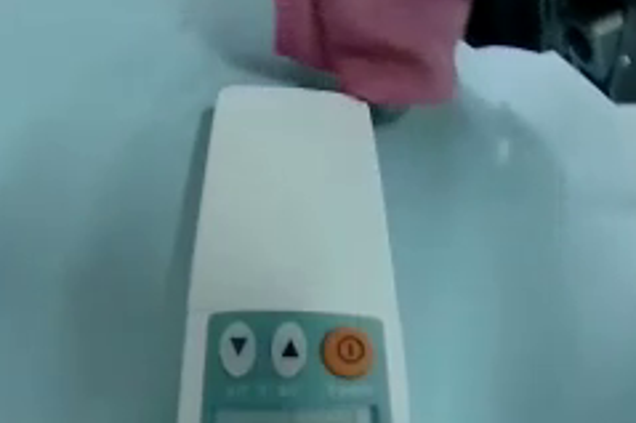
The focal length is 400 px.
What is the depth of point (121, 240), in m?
0.123
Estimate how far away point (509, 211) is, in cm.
16.2
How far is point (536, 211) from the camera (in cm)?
16.6
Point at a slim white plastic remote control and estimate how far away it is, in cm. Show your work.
Position in the image: (291, 384)
Edge pixels: (182, 352), (403, 352)
Apparent span = 403 - 182 = 221 px
True span ≈ 5.4 cm
Distance from the camera = focal length * true span / apparent span = 400 * 5.4 / 221 = 9.8 cm
